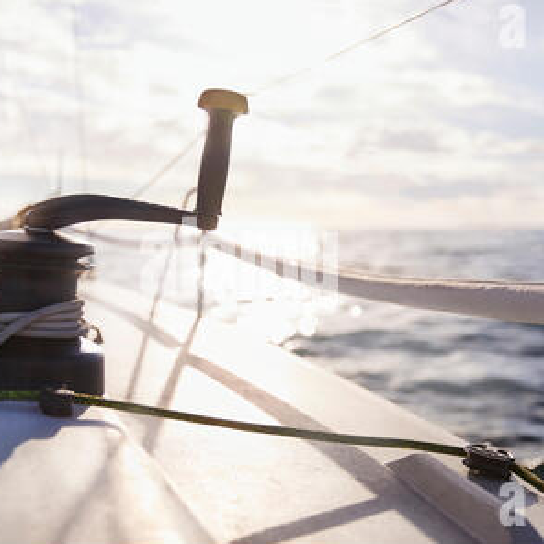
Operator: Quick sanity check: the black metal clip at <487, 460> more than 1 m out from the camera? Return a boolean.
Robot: False
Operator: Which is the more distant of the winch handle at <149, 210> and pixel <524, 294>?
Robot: Farther: the winch handle at <149, 210>
